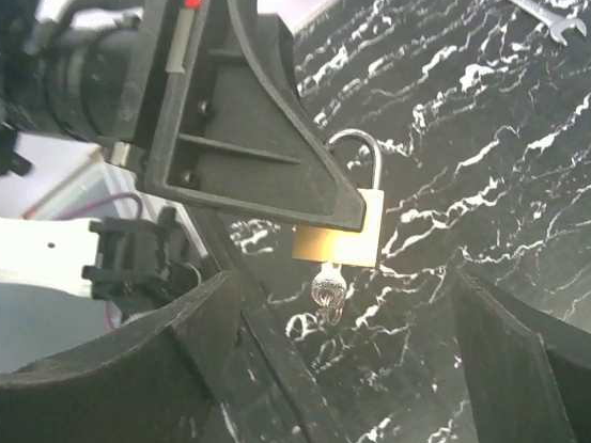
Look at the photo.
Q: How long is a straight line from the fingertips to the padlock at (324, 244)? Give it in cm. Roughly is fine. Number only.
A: 4
